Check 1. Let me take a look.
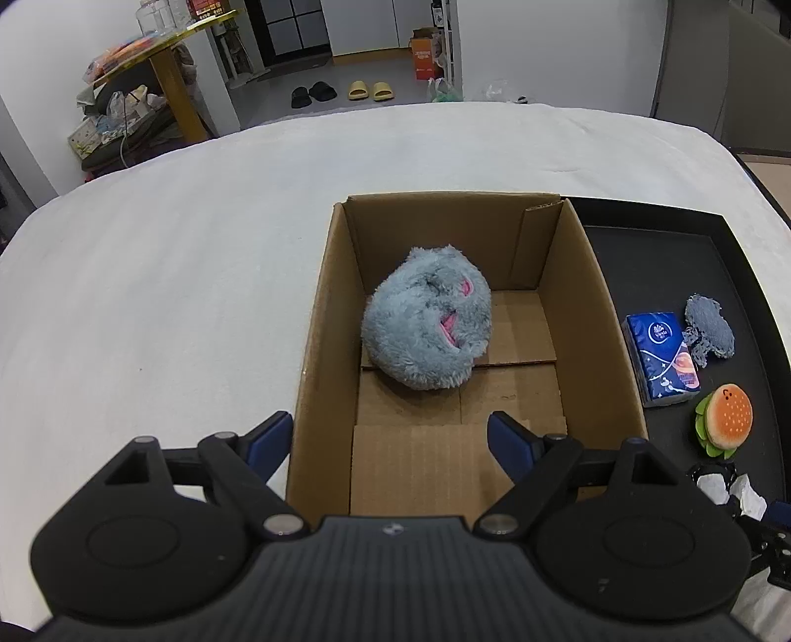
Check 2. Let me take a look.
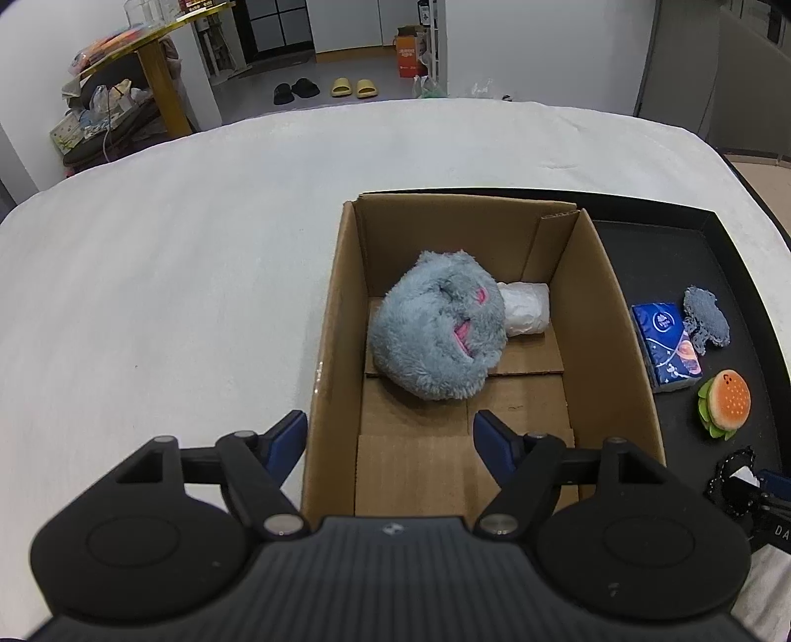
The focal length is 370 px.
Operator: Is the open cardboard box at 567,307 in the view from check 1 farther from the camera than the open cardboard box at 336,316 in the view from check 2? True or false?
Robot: true
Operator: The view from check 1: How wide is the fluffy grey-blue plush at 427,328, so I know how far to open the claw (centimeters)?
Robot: 8 centimetres
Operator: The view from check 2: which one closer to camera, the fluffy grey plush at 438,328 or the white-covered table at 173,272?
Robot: the fluffy grey plush
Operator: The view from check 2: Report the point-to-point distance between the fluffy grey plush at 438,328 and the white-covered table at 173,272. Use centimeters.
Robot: 31 centimetres
